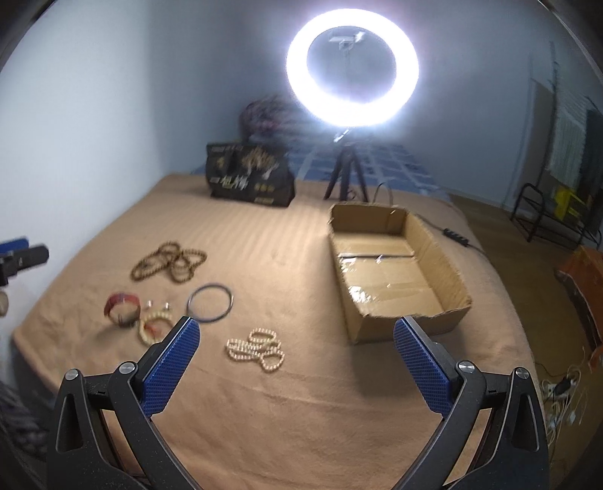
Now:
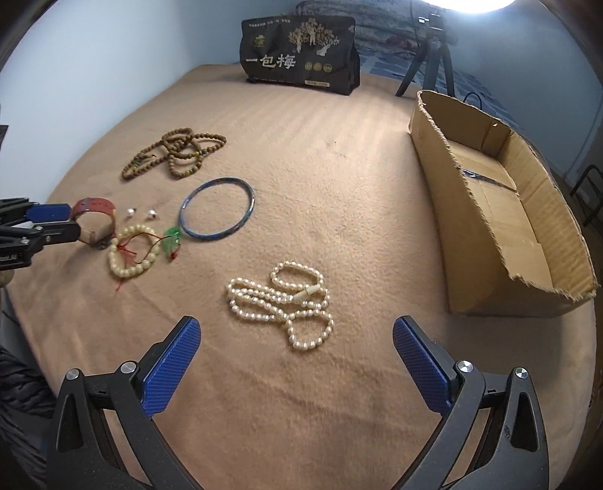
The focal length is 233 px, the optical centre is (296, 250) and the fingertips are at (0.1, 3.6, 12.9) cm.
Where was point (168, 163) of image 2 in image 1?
[169, 271]
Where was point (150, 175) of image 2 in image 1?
[155, 278]
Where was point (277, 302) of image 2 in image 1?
[254, 349]
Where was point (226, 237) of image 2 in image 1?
[220, 319]
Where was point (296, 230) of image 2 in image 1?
[259, 313]
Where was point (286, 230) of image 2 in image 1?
[254, 313]
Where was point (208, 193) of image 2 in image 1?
[203, 293]
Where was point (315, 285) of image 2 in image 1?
[272, 338]
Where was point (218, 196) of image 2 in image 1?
[210, 295]
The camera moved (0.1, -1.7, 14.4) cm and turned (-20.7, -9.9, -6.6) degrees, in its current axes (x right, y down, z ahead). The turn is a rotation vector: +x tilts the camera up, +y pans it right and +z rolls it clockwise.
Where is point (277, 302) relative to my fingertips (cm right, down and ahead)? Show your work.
In image 1: (254, 349)
Lens distortion: too large to triangulate
Depth ≈ 14.4 cm
Right of the camera = (x − centre x) × depth / focal length = (277 − 296) × 14.4 / 233 = -1.2 cm
Down from the camera = (y − centre y) × depth / focal length = (302 − 250) × 14.4 / 233 = 3.2 cm
From the fingertips = (right, down, depth) − fingertips = (-1.2, 3.2, 14.4) − (0.1, 3.6, 12.9) = (-1.3, -0.4, 1.5) cm
Is that point where the fingertips would close? no
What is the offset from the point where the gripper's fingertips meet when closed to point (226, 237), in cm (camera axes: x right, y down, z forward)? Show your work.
In image 1: (220, 319)
Lens distortion: too large to triangulate
Depth ≈ 17.3 cm
Right of the camera ≈ -5.4 cm
Down from the camera ≈ -1.0 cm
From the fingertips = (right, down, depth) − fingertips = (-5.4, -1.0, 17.3) − (0.1, 3.6, 12.9) = (-5.5, -4.6, 4.4) cm
Is that point where the fingertips would close? no
